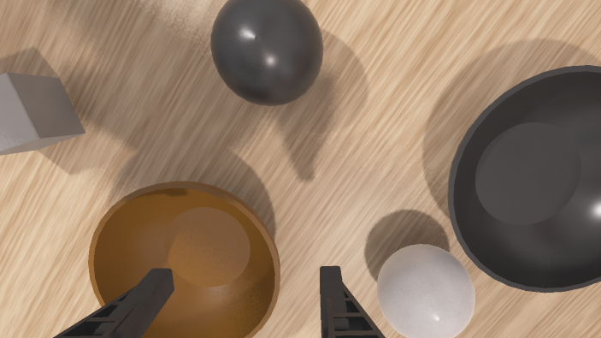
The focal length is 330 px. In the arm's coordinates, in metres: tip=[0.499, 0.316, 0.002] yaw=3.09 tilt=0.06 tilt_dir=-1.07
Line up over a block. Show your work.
Block: pixel (17, 114)
Spot straight below the gripper: (266, 235)
Error right in the picture ≈ -0.124 m
Error up in the picture ≈ 0.072 m
Picture right, in the arm's axes = (cos(yaw), sin(yaw)) = (cos(3.09), sin(3.09)) = (-0.999, 0.052)
Picture up, in the arm's axes = (-sin(yaw), cos(yaw)) = (-0.052, -0.999)
Move = error right × picture right + error up × picture up = -0.124 × (-0.999, 0.052) + 0.072 × (-0.052, -0.999) = (0.120, -0.078) m
New position = tip + move = (0.499, 0.316) + (0.120, -0.078) = (0.619, 0.238) m
Length of the move = √(0.120² + (-0.078)²) = 0.143 m
Lined up before the move (within 0.02 m)? 0.143 ≥ 0.02, so no
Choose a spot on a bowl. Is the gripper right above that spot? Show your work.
Bowl: pixel (199, 261)
Spot straight below the gripper: (266, 235)
Error right in the picture ≈ -0.050 m
Error up in the picture ≈ -0.027 m
Picture right, in the arm's axes = (cos(yaw), sin(yaw)) = (cos(3.09), sin(3.09)) = (-0.999, 0.052)
Picture up, in the arm's axes = (-sin(yaw), cos(yaw)) = (-0.052, -0.999)
Move = error right × picture right + error up × picture up = -0.050 × (-0.999, 0.052) + (-0.027) × (-0.052, -0.999) = (0.051, 0.024) m
New position = tip + move = (0.499, 0.316) + (0.051, 0.024) = (0.550, 0.340) m
Length of the move = √(0.051² + 0.024²) = 0.056 m
Lined up (within 0.02 m)? 0.056 ≥ 0.02, so no
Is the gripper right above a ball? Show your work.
Ball: pixel (426, 293)
Spot straight below the gripper: (266, 235)
Error right in the picture ≈ 0.088 m
Error up in the picture ≈ -0.021 m
Picture right, in the arm's axes = (cos(yaw), sin(yaw)) = (cos(3.09), sin(3.09)) = (-0.999, 0.052)
Picture up, in the arm's axes = (-sin(yaw), cos(yaw)) = (-0.052, -0.999)
Move = error right × picture right + error up × picture up = 0.088 × (-0.999, 0.052) + (-0.021) × (-0.052, -0.999) = (-0.087, 0.026) m
New position = tip + move = (0.499, 0.316) + (-0.087, 0.026) = (0.412, 0.342) m
Length of the move = √((-0.087)² + 0.026²) = 0.091 m
Lined up (within 0.02 m)? 0.091 ≥ 0.02, so no
